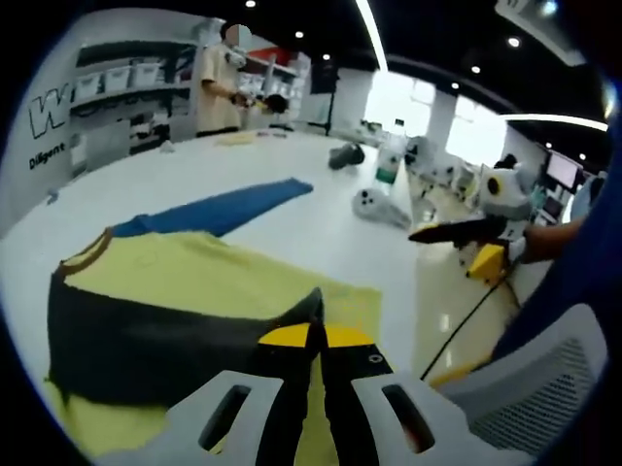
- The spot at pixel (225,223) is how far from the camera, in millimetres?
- 310 mm from the camera.
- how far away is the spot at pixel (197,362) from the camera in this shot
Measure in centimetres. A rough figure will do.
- 13 cm.
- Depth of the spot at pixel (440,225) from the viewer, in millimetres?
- About 256 mm from the camera.
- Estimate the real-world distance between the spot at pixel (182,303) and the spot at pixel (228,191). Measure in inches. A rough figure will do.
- Approximately 12 in.
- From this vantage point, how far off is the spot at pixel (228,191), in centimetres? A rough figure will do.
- About 42 cm.
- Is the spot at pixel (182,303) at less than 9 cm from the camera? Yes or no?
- no
